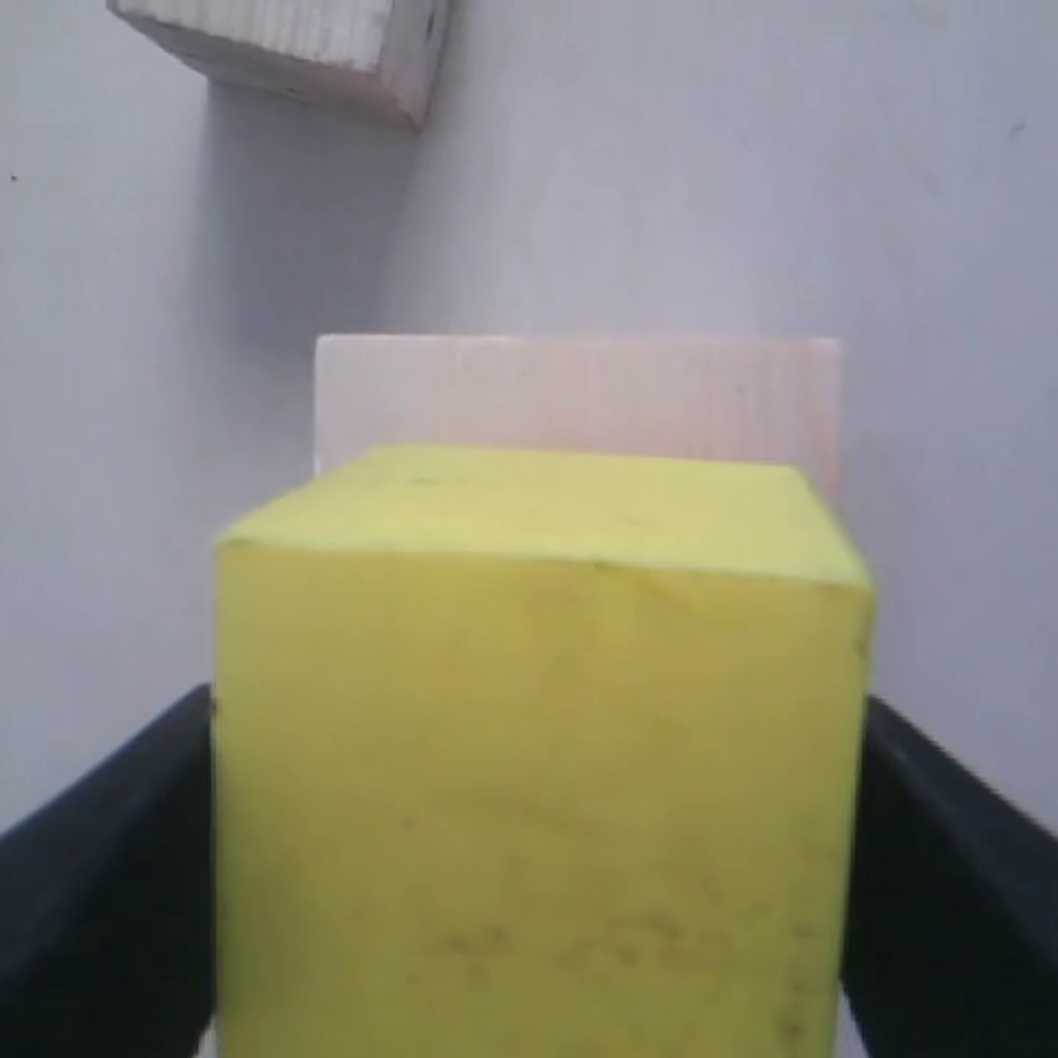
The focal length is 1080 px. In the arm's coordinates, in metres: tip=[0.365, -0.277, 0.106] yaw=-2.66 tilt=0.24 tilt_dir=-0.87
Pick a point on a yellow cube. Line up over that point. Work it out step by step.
Yellow cube: at (543, 695)
Spot straight below the gripper: (551, 768)
Offset right in the image ≈ 0.001 m
Offset up in the image ≈ 0.019 m
Image right, in the arm's axes = (cos(yaw), sin(yaw)) = (cos(-2.66), sin(-2.66)) = (-0.886, -0.463)
Image up, in the arm's axes = (-sin(yaw), cos(yaw)) = (0.463, -0.886)
Move = offset right × image right + offset up × image up = 0.001 × (-0.886, -0.463) + 0.019 × (0.463, -0.886) = (0.008, -0.017) m
Goal = tip + move = (0.365, -0.277) + (0.008, -0.017) = (0.373, -0.294) m
Distance to move = √(0.008² + (-0.017)²) = 0.019 m
Lined up before moving (within 0.02 m)? 0.019 < 0.02, so yes
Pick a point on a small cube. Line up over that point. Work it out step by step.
Small cube: at (355, 56)
Spot straight below the gripper: (551, 768)
Offset right in the image ≈ -0.036 m
Offset up in the image ≈ 0.095 m
Image right, in the arm's axes = (cos(yaw), sin(yaw)) = (cos(-2.66), sin(-2.66)) = (-0.886, -0.463)
Image up, in the arm's axes = (-sin(yaw), cos(yaw)) = (0.463, -0.886)
Move = offset right × image right + offset up × image up = -0.036 × (-0.886, -0.463) + 0.095 × (0.463, -0.886) = (0.076, -0.068) m
Goal = tip + move = (0.365, -0.277) + (0.076, -0.068) = (0.441, -0.345) m
Distance to move = √(0.076² + (-0.068)²) = 0.102 m
Lined up before moving (within 0.02 m)? 0.102 ≥ 0.02, so no
